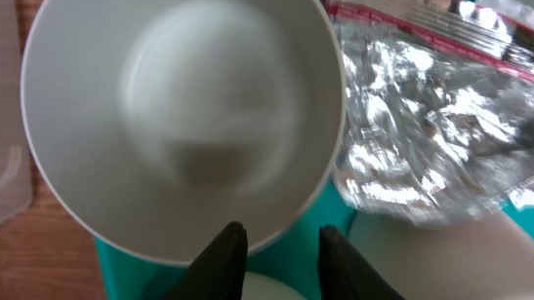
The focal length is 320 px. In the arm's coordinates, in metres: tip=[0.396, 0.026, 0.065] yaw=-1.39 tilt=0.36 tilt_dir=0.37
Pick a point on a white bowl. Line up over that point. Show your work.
White bowl: pixel (183, 103)
Where the gripper would land: (286, 204)
Gap right in the image ~ -0.054 m
Gap up in the image ~ 0.037 m
Image right, in the arm's axes = (cos(yaw), sin(yaw)) = (cos(-1.39), sin(-1.39)) = (0.180, -0.984)
Image up, in the arm's axes = (-sin(yaw), cos(yaw)) = (0.984, 0.180)
Move = gap right * image right + gap up * image up = -0.054 * (0.180, -0.984) + 0.037 * (0.984, 0.180) = (0.027, 0.060) m
New position = tip + move = (0.396, 0.026) + (0.027, 0.060) = (0.423, 0.086) m
Distance to move = sqrt(0.027**2 + 0.060**2) = 0.066 m
Lined up to begin with (within 0.02 m)? 0.066 >= 0.02, so no
